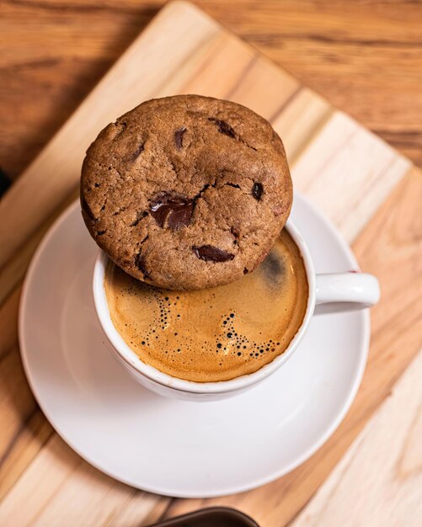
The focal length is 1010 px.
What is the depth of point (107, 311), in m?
0.37
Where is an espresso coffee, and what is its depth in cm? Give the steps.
Pixel: (214, 318)
Edges: (120, 333), (307, 303)
Span in pixels = √((307 − 120)² + (333 − 303)²) = 189 px
Real span ≈ 7.1 cm
Distance from the camera = focal length × real span ÷ span in pixels = 1010 × 7.1 ÷ 189 = 37.9 cm
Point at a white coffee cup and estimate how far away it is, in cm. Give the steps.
Pixel: (184, 389)
Edges: (120, 361), (378, 290)
Span in pixels = √((378 − 120)² + (361 − 290)²) = 268 px
Real span ≈ 9.9 cm
Distance from the camera = focal length × real span ÷ span in pixels = 1010 × 9.9 ÷ 268 = 37.3 cm
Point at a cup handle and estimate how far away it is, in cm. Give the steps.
Pixel: (345, 292)
Edges: (316, 295), (379, 288)
Span in pixels = √((379 − 316)² + (295 − 288)²) = 63 px
Real span ≈ 2.4 cm
Distance from the camera = focal length × real span ÷ span in pixels = 1010 × 2.4 ÷ 63 = 38.5 cm
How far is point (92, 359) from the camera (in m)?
0.41
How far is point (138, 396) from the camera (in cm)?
41.0
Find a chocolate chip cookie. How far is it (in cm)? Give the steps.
Pixel: (187, 191)
Edges: (81, 199), (290, 183)
Span in pixels = √((290 − 81)² + (199 − 183)²) = 210 px
Real span ≈ 7.4 cm
Distance from the camera = focal length × real span ÷ span in pixels = 1010 × 7.4 ÷ 210 = 35.6 cm
